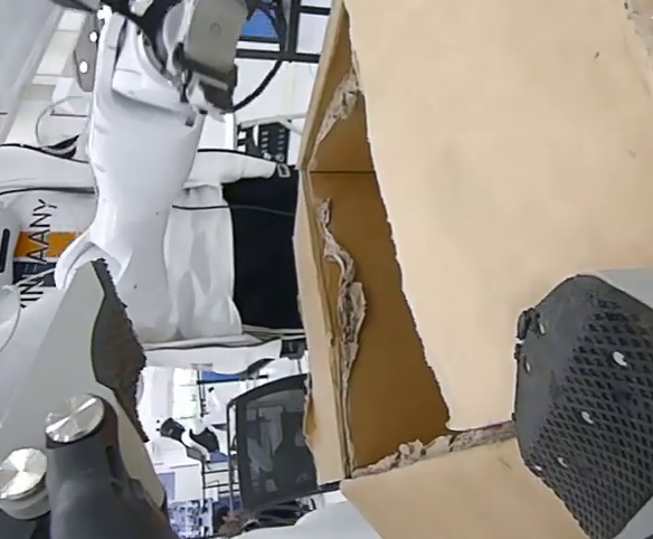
1. From where this photo was taken, how far away is the spot at 198,255 (inches)? Leave out the unit.
38.0
2. Which sits further from the lens, the spot at 195,94 or the spot at 575,86?
spot at 195,94
3. Give me the range from the camera to the spot at 494,253. [inches] Leave out the unit.
5.6
4. I'd like the distance from the camera to the spot at 528,101. [inches] Leave out the unit.
4.9
